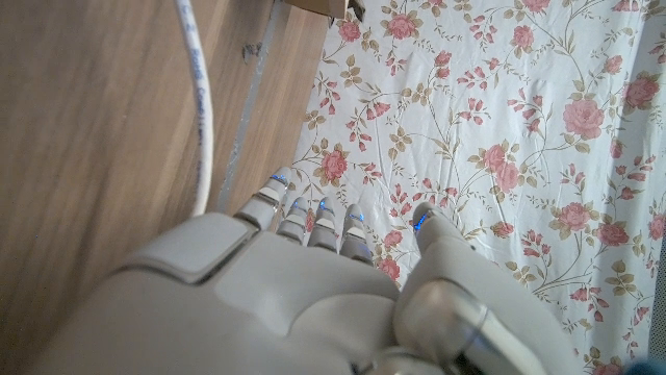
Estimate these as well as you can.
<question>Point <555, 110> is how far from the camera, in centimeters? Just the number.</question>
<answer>52.0</answer>
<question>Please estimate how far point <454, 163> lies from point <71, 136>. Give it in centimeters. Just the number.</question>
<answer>56.6</answer>
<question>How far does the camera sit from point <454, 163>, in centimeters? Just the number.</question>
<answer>51.9</answer>
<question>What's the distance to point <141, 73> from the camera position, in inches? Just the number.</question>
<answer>4.6</answer>
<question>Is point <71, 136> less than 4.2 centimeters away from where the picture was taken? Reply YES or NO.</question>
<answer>NO</answer>
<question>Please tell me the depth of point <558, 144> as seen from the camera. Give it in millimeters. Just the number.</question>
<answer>516</answer>
